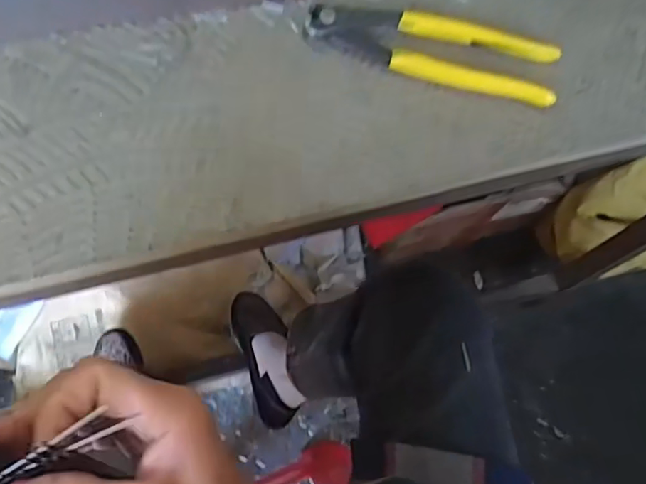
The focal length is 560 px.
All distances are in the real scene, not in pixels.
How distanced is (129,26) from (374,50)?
16.6 centimetres

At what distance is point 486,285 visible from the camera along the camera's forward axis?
123.4 cm

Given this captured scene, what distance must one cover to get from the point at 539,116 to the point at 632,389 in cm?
120.0

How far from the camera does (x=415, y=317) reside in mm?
525

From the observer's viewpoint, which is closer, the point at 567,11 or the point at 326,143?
the point at 326,143

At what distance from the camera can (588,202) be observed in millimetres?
1119

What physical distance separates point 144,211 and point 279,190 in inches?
3.21

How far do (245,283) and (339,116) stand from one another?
769 millimetres

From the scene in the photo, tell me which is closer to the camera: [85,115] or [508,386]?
[85,115]

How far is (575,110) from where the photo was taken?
39.7cm

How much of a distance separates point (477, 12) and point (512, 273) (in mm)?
872

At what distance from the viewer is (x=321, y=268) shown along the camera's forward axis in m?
1.13

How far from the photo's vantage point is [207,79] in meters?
0.36

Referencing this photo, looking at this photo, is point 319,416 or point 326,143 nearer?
point 326,143

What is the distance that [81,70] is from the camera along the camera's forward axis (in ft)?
1.15

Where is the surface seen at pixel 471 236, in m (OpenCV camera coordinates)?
(0.299, -0.010, 1.215)

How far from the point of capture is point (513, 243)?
1228 mm

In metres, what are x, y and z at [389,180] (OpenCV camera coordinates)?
(0.038, -0.037, 0.347)

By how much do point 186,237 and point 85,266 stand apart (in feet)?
0.19

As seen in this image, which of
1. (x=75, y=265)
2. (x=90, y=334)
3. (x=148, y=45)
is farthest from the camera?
(x=90, y=334)

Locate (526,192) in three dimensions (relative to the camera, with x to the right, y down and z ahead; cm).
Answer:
(37.2, -9.2, 111.7)

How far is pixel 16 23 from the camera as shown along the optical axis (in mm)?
356

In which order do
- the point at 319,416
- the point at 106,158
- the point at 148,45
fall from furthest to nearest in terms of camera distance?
the point at 319,416, the point at 148,45, the point at 106,158
